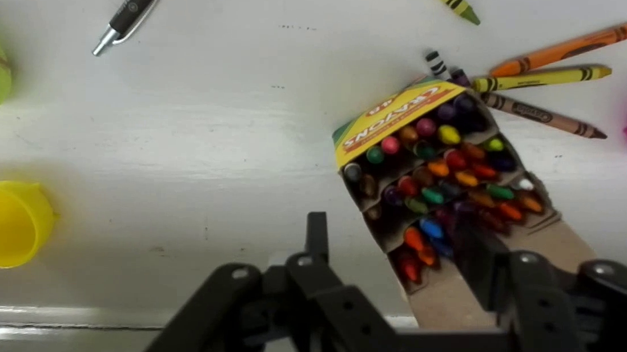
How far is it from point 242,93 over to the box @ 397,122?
About 11.7 centimeters

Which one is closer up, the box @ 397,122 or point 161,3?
The box @ 397,122

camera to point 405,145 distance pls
About 20.1 centimeters

